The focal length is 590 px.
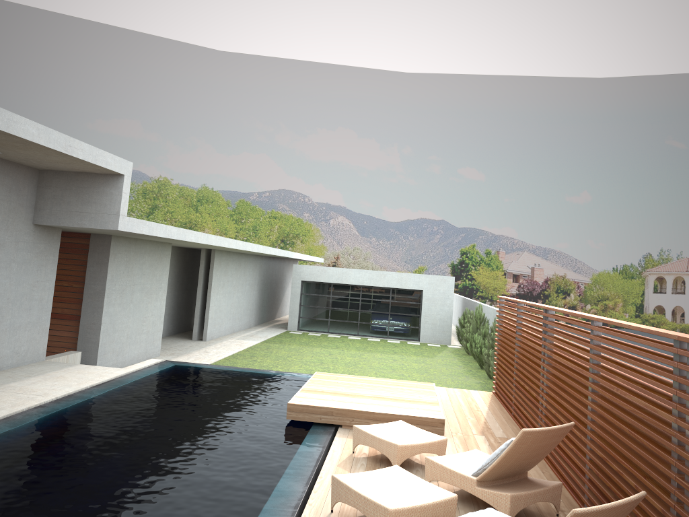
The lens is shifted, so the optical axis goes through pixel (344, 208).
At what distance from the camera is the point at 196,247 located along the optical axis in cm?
1885

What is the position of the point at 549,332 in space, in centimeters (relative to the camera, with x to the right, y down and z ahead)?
(241, 145, 699)

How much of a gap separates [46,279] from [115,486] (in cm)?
632

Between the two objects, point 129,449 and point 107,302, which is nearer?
point 129,449

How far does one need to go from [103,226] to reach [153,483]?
216 inches

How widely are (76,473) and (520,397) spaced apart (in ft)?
19.4

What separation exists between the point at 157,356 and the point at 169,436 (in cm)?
935

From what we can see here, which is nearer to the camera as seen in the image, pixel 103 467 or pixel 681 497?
pixel 681 497

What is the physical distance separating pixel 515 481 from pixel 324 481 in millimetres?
1748

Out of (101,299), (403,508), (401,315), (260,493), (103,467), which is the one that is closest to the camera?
(403,508)

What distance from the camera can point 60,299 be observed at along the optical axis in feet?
42.1

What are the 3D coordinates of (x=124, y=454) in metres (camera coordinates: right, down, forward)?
(-2.20, 2.46, 5.95)

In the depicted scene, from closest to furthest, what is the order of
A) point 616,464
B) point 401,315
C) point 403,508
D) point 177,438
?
point 403,508 < point 616,464 < point 177,438 < point 401,315

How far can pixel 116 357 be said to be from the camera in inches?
519

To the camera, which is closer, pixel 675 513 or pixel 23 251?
pixel 675 513

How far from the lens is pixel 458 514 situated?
16.6 feet

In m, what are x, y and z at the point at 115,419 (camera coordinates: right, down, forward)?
(-2.75, 2.54, 7.15)

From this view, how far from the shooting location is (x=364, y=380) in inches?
379

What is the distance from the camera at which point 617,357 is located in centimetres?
477

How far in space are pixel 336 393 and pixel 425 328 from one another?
16518mm

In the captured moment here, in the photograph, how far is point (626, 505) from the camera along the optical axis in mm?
3379

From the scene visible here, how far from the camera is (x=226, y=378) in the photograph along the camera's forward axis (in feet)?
33.4

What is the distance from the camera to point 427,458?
221 inches
